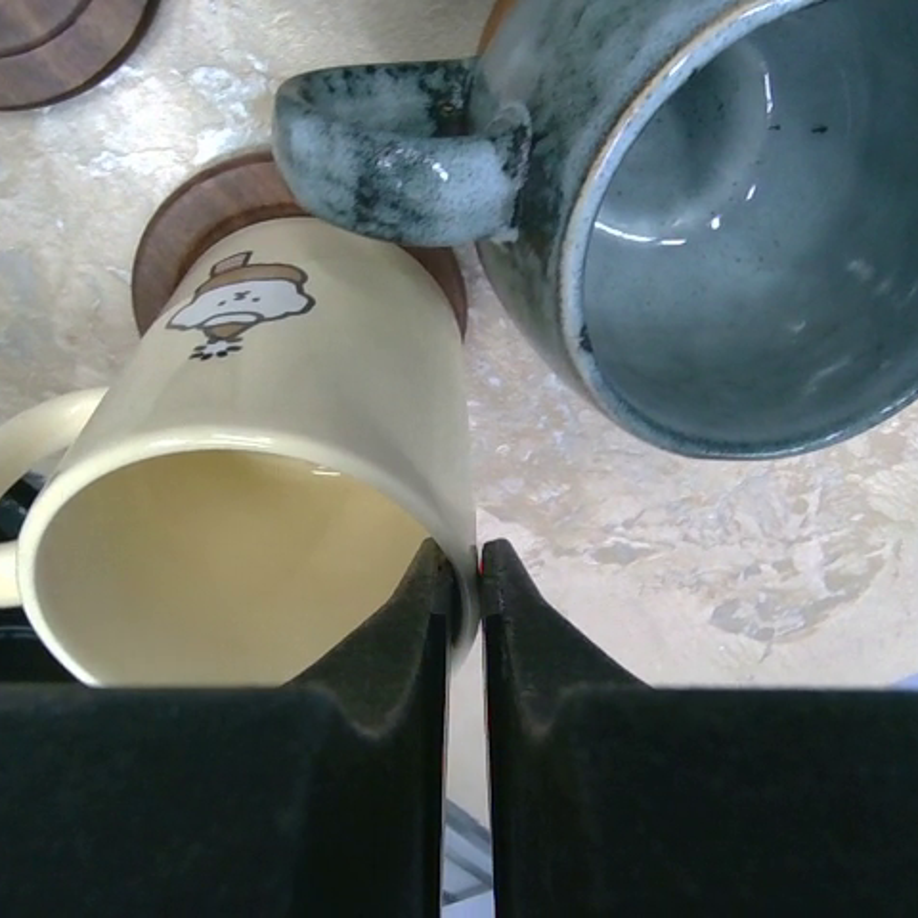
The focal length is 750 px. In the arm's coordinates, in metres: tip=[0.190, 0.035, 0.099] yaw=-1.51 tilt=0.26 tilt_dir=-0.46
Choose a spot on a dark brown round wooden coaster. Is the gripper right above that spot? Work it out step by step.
Dark brown round wooden coaster: pixel (203, 211)
Where the gripper would land: (428, 331)
Gap right in the picture ≈ -0.054 m
Gap up in the picture ≈ 0.041 m
Picture right, in the arm's axes = (cos(yaw), sin(yaw)) = (cos(-1.51), sin(-1.51)) = (0.061, -0.998)
Picture up, in the arm's axes = (-sin(yaw), cos(yaw)) = (0.998, 0.061)
Move = gap right × picture right + gap up × picture up = -0.054 × (0.061, -0.998) + 0.041 × (0.998, 0.061) = (0.038, 0.056) m
Target = tip + move = (0.190, 0.035) + (0.038, 0.056) = (0.228, 0.091) m
Distance to move = √(0.038² + 0.056²) = 0.068 m
Lined up (within 0.02 m)? 0.068 ≥ 0.02, so no
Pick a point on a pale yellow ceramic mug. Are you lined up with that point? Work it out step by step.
Pale yellow ceramic mug: pixel (261, 498)
Where the gripper would land: (428, 331)
Gap right in the picture ≈ -0.046 m
Gap up in the picture ≈ -0.015 m
Picture right, in the arm's axes = (cos(yaw), sin(yaw)) = (cos(-1.51), sin(-1.51)) = (0.061, -0.998)
Picture up, in the arm's axes = (-sin(yaw), cos(yaw)) = (0.998, 0.061)
Move = gap right × picture right + gap up × picture up = -0.046 × (0.061, -0.998) + (-0.015) × (0.998, 0.061) = (-0.018, 0.045) m
Target = tip + move = (0.190, 0.035) + (-0.018, 0.045) = (0.172, 0.080) m
Distance to move = √((-0.018)² + 0.045²) = 0.048 m
Lined up (within 0.02 m)? 0.048 ≥ 0.02, so no
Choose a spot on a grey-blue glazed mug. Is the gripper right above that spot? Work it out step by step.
Grey-blue glazed mug: pixel (786, 211)
Where the gripper would land: (428, 331)
Gap right in the picture ≈ 0.087 m
Gap up in the picture ≈ 0.041 m
Picture right, in the arm's axes = (cos(yaw), sin(yaw)) = (cos(-1.51), sin(-1.51)) = (0.061, -0.998)
Picture up, in the arm's axes = (-sin(yaw), cos(yaw)) = (0.998, 0.061)
Move = gap right × picture right + gap up × picture up = 0.087 × (0.061, -0.998) + 0.041 × (0.998, 0.061) = (0.046, -0.084) m
Target = tip + move = (0.190, 0.035) + (0.046, -0.084) = (0.236, -0.049) m
Distance to move = √(0.046² + (-0.084)²) = 0.096 m
Lined up (within 0.02 m)? 0.096 ≥ 0.02, so no
